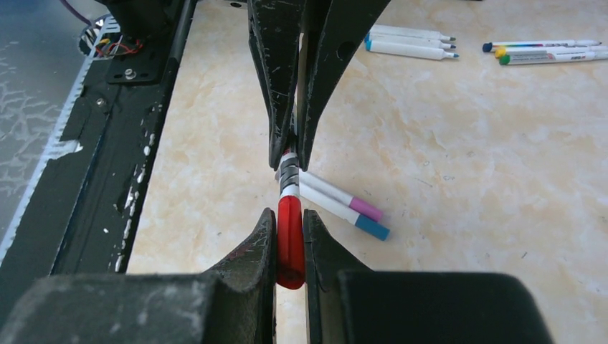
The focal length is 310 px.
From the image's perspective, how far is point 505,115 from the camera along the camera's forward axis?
0.333m

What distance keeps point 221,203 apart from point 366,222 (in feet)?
0.471

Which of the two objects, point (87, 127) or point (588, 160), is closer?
point (588, 160)

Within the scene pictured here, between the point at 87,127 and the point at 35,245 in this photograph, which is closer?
the point at 35,245

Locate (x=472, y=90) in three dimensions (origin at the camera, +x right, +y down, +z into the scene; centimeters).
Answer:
(19.1, -9.5, 35.1)

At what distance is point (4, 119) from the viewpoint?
0.380 meters

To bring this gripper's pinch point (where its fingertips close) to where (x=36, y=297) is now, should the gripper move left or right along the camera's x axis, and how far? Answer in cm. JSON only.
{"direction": "left", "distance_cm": 2.4}

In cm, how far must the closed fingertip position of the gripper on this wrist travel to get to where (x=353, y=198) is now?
15.3

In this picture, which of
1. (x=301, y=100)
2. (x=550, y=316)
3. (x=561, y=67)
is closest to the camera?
(x=301, y=100)

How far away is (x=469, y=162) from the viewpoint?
311 mm

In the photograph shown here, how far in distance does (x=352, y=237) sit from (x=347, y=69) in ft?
0.687

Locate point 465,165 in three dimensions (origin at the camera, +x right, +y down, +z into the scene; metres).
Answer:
(0.162, -0.009, 0.310)

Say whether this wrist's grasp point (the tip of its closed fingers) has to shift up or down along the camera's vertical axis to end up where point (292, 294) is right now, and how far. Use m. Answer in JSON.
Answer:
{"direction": "down", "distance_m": 0.084}

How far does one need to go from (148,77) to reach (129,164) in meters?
0.122

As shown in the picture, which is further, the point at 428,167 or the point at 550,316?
the point at 428,167

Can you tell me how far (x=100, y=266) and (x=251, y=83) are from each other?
25.5cm

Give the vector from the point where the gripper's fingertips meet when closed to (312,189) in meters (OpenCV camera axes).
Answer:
(0.012, -0.006, 0.152)

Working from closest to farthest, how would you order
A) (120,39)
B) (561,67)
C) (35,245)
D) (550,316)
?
(550,316) < (35,245) < (561,67) < (120,39)

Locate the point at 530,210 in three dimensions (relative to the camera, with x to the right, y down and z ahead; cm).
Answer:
(21.0, 3.3, 28.4)

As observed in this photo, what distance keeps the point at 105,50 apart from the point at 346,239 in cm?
41.1

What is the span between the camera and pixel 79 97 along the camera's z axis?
0.387 m

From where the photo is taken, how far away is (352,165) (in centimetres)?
32.0

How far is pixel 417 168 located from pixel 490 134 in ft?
0.296

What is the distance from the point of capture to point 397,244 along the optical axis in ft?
0.919

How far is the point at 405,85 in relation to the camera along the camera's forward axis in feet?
1.187

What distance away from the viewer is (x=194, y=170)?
13.10 inches

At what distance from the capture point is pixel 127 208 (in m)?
0.316
